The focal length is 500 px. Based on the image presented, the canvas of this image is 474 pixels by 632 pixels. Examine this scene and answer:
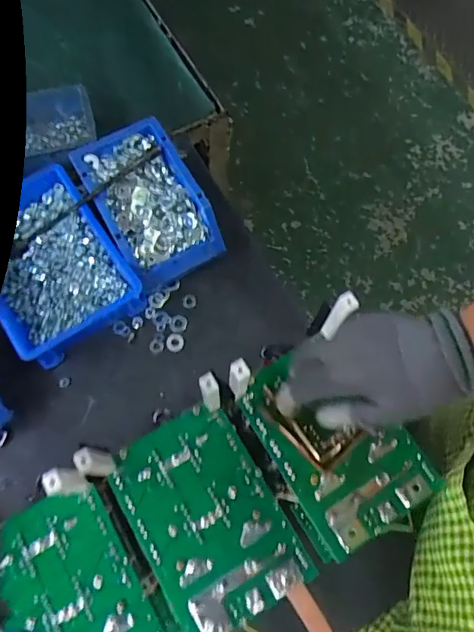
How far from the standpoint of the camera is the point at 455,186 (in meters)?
1.472

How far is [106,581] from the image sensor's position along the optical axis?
0.398 meters

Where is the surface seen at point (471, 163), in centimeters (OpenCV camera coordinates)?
(69.4, -45.3, 149.2)

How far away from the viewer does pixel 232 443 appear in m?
0.434

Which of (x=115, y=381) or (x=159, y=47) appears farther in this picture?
(x=159, y=47)

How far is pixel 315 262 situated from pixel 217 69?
0.643 m

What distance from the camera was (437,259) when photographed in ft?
4.602

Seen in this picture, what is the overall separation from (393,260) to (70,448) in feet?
3.604

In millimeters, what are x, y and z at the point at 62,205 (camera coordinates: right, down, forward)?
(-212, -134, 611)

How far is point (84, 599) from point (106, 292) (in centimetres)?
32.0

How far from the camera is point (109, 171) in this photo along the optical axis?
0.592 metres

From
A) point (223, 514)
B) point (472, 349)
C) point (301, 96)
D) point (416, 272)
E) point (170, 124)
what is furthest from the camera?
point (301, 96)

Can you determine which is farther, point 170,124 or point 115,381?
point 170,124

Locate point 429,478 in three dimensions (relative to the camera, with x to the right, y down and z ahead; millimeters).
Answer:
(162, 137, 424)

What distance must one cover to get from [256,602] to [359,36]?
1.693m

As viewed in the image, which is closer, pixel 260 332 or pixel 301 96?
pixel 260 332

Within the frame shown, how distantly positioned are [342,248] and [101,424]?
39.54 inches

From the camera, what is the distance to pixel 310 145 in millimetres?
1493

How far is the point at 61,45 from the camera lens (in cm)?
68.8

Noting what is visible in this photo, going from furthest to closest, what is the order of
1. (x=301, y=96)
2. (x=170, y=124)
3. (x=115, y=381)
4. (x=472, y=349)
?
(x=301, y=96)
(x=170, y=124)
(x=115, y=381)
(x=472, y=349)

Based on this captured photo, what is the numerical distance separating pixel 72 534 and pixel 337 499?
21.8 centimetres

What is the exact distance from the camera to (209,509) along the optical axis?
0.416 metres

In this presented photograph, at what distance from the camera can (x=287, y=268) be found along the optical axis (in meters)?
1.396
